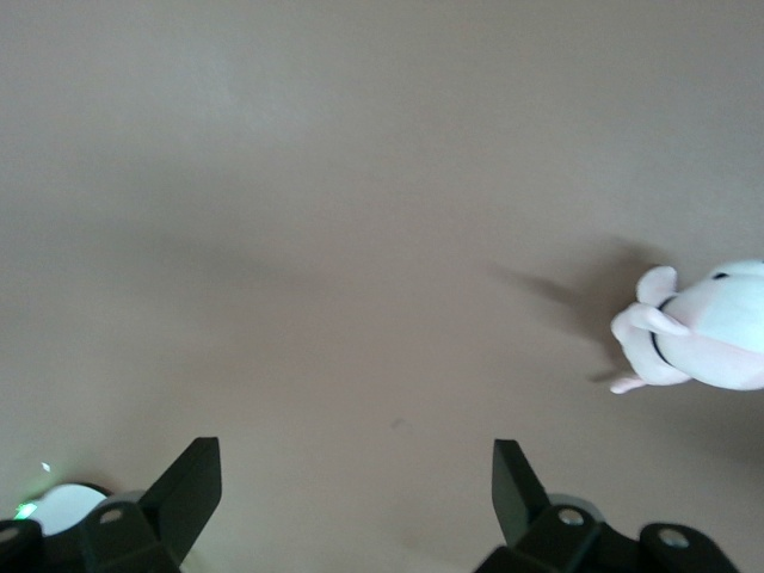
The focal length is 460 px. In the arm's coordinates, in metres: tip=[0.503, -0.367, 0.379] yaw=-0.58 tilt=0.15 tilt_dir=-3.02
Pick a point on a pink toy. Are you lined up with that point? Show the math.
Pink toy: at (701, 333)
Where the gripper would land: (415, 283)
Error right in the picture ≈ 0.233 m
Error up in the picture ≈ -0.013 m
Picture right, in the arm's axes = (cos(yaw), sin(yaw)) = (cos(-0.58), sin(-0.58)) = (0.836, -0.548)
Picture up, in the arm's axes = (-sin(yaw), cos(yaw)) = (0.548, 0.836)
Move = error right × picture right + error up × picture up = 0.233 × (0.836, -0.548) + (-0.013) × (0.548, 0.836) = (0.188, -0.139) m
New position = tip + move = (0.503, -0.367) + (0.188, -0.139) = (0.691, -0.506) m
Distance to move = √(0.188² + (-0.139)²) = 0.234 m
Lined up (within 0.02 m)? 0.234 ≥ 0.02, so no
